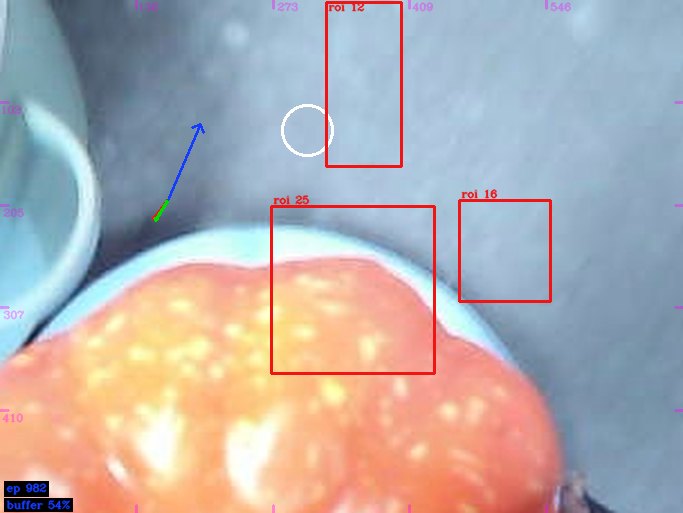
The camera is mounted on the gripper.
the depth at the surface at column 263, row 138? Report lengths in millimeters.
It's 415 mm away.
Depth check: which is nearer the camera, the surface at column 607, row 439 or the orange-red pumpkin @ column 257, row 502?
The orange-red pumpkin @ column 257, row 502 is closer to the camera.
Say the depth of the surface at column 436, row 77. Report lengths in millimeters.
Somewhere near 429 mm.
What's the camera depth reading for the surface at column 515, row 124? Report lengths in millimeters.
Roughly 424 mm.
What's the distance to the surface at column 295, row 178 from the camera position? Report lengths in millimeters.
Approximately 411 mm.
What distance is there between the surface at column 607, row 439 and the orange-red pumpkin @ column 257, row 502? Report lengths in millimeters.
roughly 307 mm
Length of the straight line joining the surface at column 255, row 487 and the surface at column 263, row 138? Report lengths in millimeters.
It comes to 323 mm.
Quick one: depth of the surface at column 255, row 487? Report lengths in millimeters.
It's 101 mm away.
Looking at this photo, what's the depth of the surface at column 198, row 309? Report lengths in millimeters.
It's roughly 114 mm from the lens.
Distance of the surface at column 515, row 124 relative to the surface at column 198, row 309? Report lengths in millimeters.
They're about 327 mm apart.
